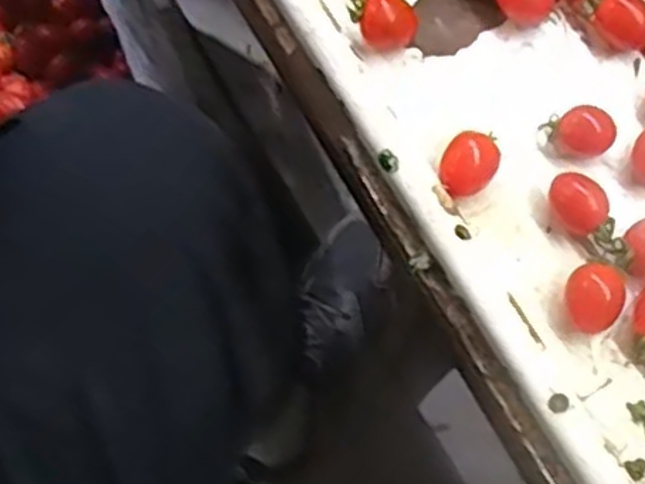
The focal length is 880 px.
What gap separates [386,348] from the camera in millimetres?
727

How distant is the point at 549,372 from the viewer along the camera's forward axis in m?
0.35

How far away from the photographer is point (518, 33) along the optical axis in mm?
419

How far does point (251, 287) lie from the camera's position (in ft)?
1.28

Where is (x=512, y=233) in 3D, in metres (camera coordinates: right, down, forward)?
(0.086, -0.003, 0.386)

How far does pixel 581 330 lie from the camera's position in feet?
1.18

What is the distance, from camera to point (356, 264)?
71.4 centimetres

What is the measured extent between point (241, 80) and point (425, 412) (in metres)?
0.36

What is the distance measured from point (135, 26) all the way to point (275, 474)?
0.36m

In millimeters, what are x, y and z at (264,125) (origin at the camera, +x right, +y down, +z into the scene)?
(-49, -107, 866)

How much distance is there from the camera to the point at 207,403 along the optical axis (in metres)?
0.39

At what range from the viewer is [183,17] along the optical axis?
861 millimetres

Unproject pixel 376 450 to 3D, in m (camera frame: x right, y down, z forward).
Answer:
(0.072, 0.262, 1.081)

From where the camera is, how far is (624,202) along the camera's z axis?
15.23 inches
